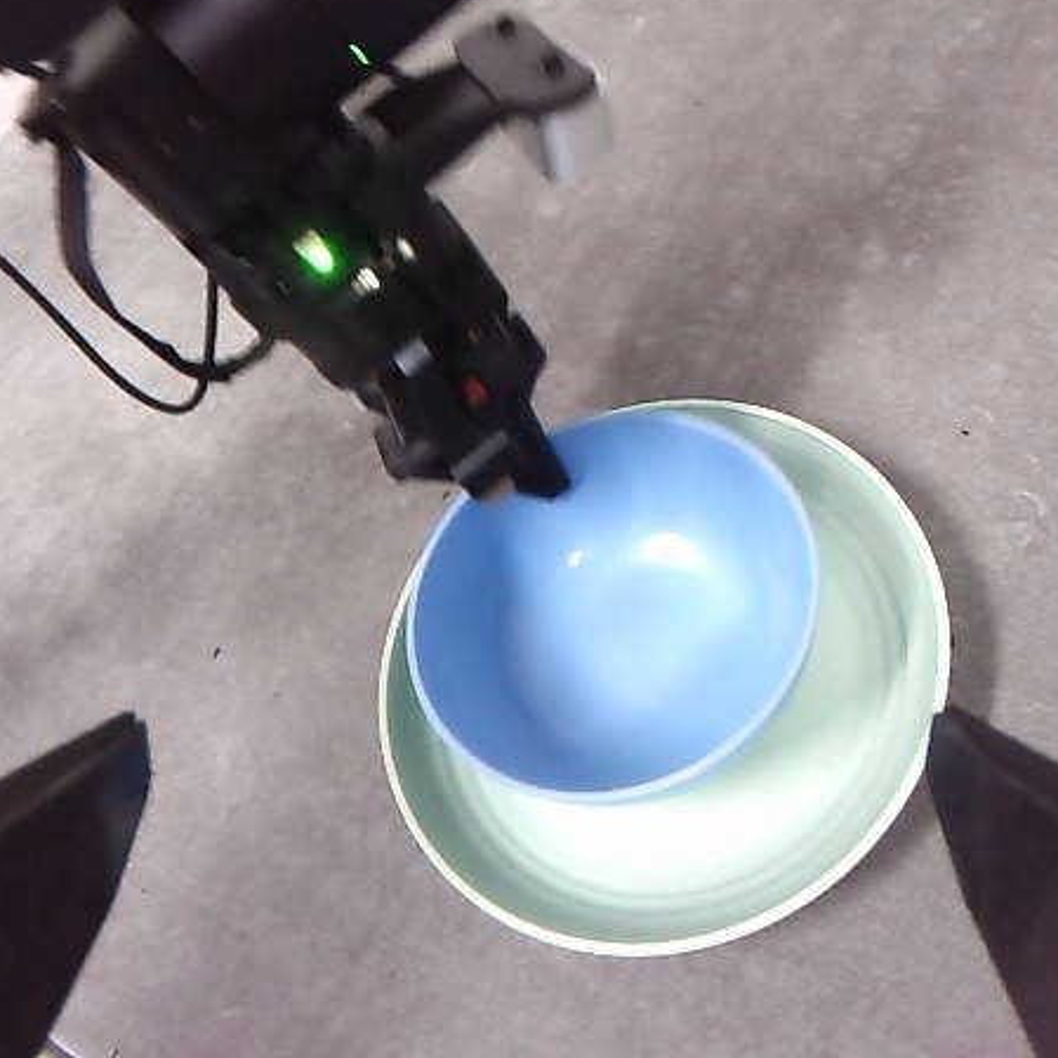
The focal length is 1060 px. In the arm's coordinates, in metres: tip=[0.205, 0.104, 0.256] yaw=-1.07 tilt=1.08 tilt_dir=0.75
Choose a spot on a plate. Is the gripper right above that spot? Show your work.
Plate: at (825, 788)
Spot straight below the gripper: below the picture
Offset right in the picture ≈ -0.002 m
Offset up in the picture ≈ 0.078 m
Picture right, in the arm's axes = (cos(yaw), sin(yaw)) = (cos(-1.07), sin(-1.07)) = (0.480, -0.877)
Picture up, in the arm's axes = (-sin(yaw), cos(yaw)) = (0.877, 0.480)
Move = offset right × picture right + offset up × picture up = -0.002 × (0.480, -0.877) + 0.078 × (0.877, 0.480) = (0.067, 0.039) m
New position = tip + move = (0.205, 0.104) + (0.067, 0.039) = (0.272, 0.143) m
Length of the move = √(0.067² + 0.039²) = 0.078 m
Lined up (within 0.02 m)? 0.078 ≥ 0.02, so no
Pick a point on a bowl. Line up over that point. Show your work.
Bowl: at (611, 611)
Spot straight below the gripper: below the picture
Offset right in the picture ≈ -0.064 m
Offset up in the picture ≈ 0.148 m
Picture right, in the arm's axes = (cos(yaw), sin(yaw)) = (cos(-1.07), sin(-1.07)) = (0.480, -0.877)
Picture up, in the arm's axes = (-sin(yaw), cos(yaw)) = (0.877, 0.480)
Move = offset right × picture right + offset up × picture up = -0.064 × (0.480, -0.877) + 0.148 × (0.877, 0.480) = (0.099, 0.127) m
New position = tip + move = (0.205, 0.104) + (0.099, 0.127) = (0.304, 0.231) m
Length of the move = √(0.099² + 0.127²) = 0.161 m
Lined up already (within 0.02 m)? 0.161 ≥ 0.02, so no
